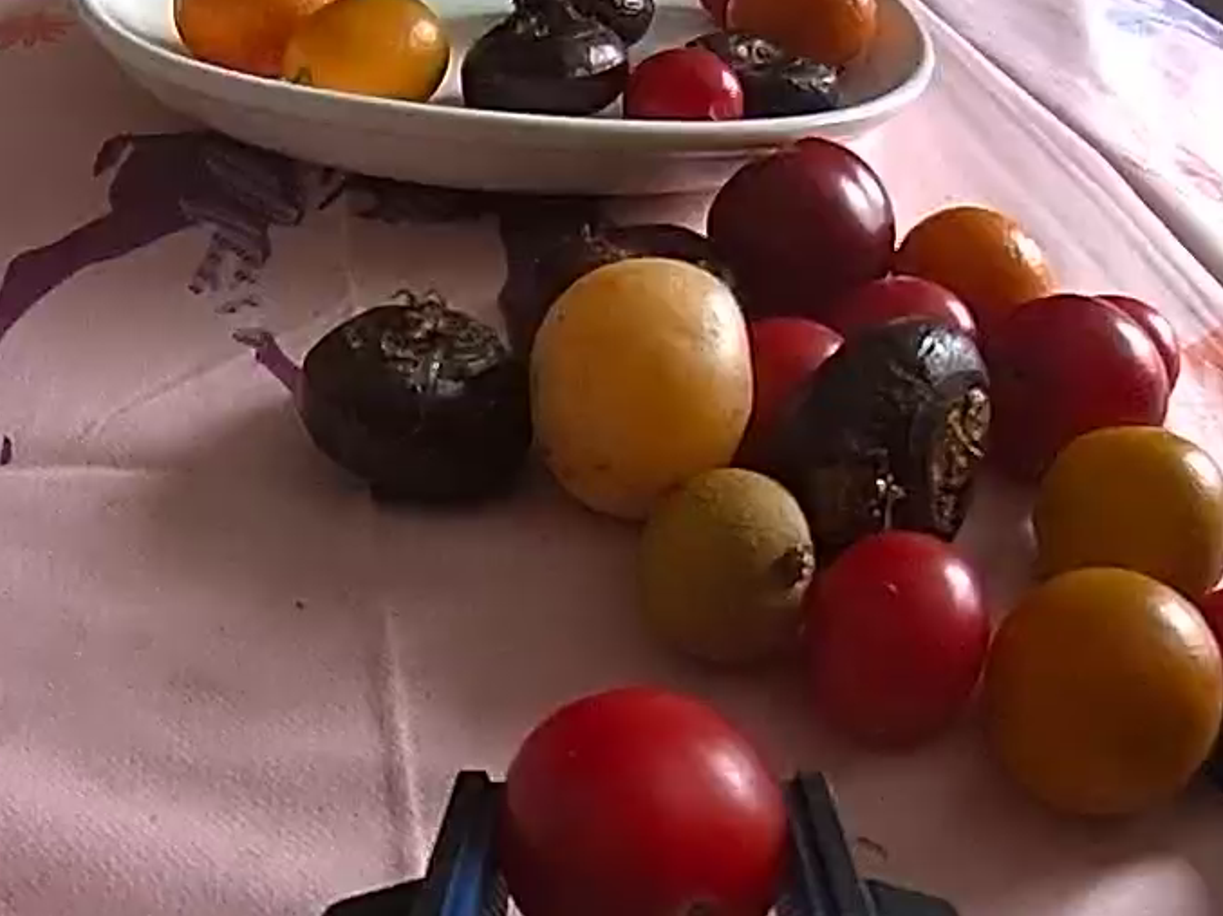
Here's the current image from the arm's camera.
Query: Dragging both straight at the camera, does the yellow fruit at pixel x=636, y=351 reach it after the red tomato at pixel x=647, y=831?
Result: Yes.
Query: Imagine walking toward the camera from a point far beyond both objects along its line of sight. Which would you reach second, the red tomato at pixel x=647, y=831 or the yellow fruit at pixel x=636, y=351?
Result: The red tomato.
